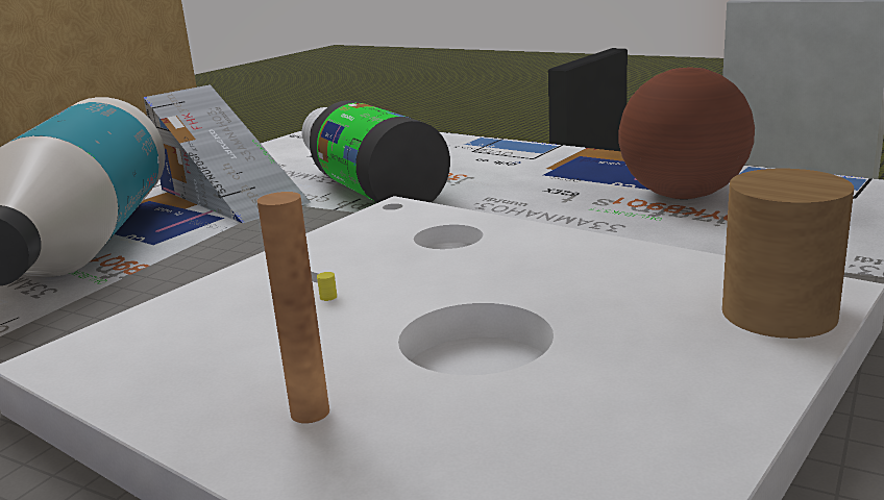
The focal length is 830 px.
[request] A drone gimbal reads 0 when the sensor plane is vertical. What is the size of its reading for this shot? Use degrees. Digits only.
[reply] 21
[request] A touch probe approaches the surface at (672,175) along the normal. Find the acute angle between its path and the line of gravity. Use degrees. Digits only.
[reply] 65
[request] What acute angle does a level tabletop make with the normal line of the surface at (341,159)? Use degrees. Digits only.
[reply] 5
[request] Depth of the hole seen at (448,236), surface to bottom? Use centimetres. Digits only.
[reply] 0.8
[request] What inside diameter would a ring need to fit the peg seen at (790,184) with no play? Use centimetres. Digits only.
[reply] 3.4
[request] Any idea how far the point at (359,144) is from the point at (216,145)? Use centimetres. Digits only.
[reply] 9.9
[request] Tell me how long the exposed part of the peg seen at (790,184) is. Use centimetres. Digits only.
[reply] 4.3
